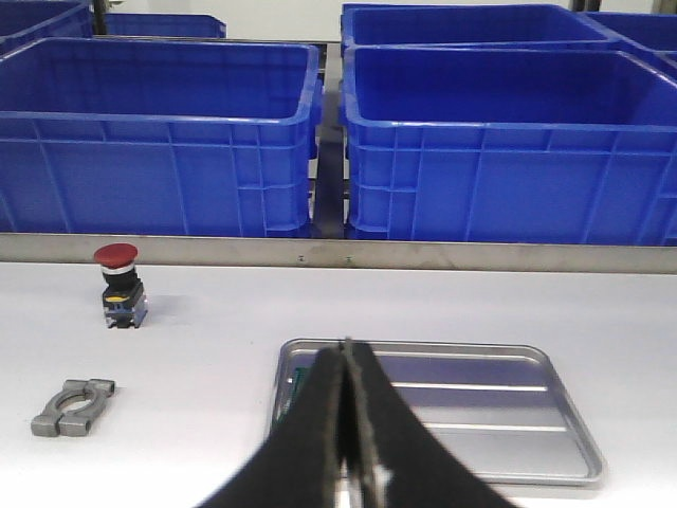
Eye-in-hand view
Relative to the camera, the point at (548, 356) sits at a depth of 48 cm.
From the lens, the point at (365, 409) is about 9 cm away.
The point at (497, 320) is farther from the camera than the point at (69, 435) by 15 cm.
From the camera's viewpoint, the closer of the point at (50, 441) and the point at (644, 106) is the point at (50, 441).
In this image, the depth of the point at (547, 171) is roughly 57 cm.
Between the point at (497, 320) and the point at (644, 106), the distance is 41 cm.
